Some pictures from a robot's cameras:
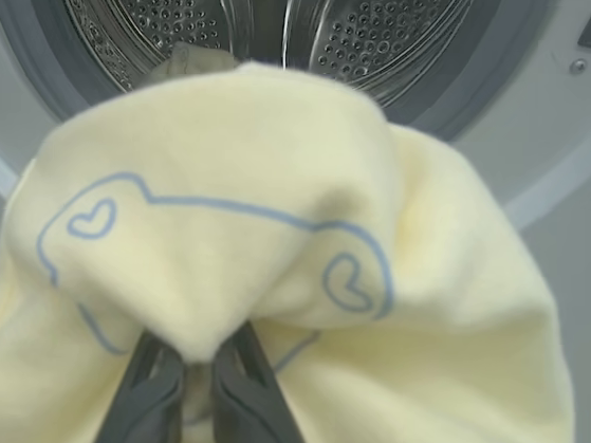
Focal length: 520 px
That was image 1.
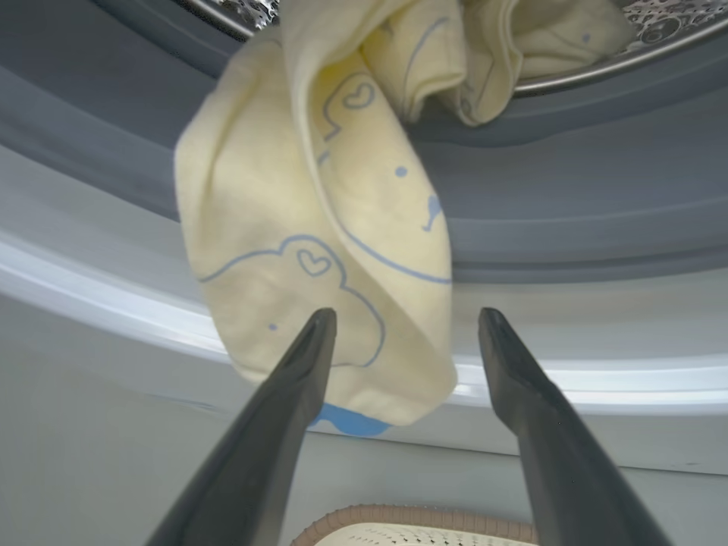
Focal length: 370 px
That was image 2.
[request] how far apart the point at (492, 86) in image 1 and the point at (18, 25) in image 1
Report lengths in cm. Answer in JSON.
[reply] {"answer_cm": 29.4}
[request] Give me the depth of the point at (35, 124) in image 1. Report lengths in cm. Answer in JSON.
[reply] {"answer_cm": 35.2}
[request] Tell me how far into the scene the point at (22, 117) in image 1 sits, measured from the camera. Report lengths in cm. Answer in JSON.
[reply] {"answer_cm": 34.8}
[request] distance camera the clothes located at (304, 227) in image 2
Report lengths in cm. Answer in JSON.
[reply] {"answer_cm": 11.1}
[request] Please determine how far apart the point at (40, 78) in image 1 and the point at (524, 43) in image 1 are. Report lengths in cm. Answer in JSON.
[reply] {"answer_cm": 29.7}
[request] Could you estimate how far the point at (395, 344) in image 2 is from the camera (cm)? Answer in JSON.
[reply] {"answer_cm": 12.4}
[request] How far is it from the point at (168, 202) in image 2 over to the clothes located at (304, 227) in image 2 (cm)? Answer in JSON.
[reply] {"answer_cm": 4.2}
